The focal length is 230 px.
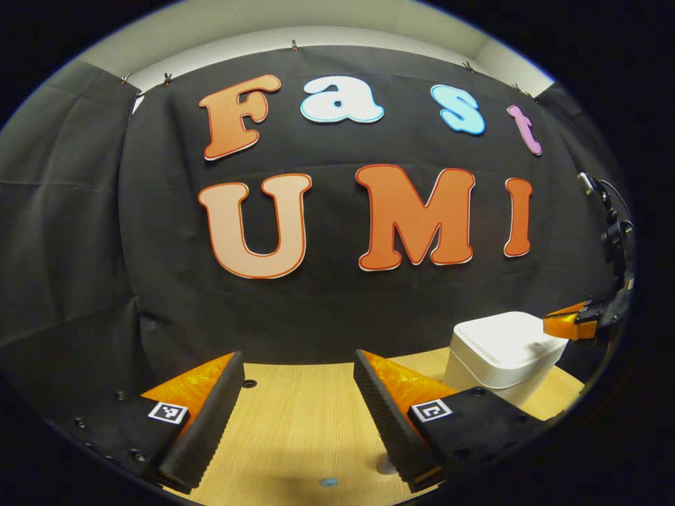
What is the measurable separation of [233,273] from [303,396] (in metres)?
0.44

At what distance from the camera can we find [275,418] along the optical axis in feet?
1.24

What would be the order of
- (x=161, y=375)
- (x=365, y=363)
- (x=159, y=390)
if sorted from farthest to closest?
(x=161, y=375) > (x=365, y=363) > (x=159, y=390)

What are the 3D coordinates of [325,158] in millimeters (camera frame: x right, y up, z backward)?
(-22, 292, -564)

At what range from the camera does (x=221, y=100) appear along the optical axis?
0.50m

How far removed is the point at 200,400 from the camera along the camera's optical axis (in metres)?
0.06

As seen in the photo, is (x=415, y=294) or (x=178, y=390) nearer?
(x=178, y=390)

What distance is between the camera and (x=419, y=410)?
0.06 m

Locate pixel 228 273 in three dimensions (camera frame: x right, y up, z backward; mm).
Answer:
(-313, -69, -595)

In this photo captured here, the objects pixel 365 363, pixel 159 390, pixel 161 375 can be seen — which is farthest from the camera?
pixel 161 375

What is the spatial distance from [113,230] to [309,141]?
0.65m

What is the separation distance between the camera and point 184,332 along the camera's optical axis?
1.783 ft

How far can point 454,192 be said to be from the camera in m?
0.58

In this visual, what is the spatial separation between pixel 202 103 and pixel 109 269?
2.225 feet

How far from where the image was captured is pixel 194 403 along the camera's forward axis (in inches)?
2.34

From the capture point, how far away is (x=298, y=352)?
63.7 cm

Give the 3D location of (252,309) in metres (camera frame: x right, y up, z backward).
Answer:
(-0.249, -0.193, -0.613)

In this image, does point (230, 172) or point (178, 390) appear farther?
point (230, 172)

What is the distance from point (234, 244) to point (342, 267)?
308 mm

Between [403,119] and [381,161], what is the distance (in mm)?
193

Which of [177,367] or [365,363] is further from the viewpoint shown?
[177,367]

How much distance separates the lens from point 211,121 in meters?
0.51
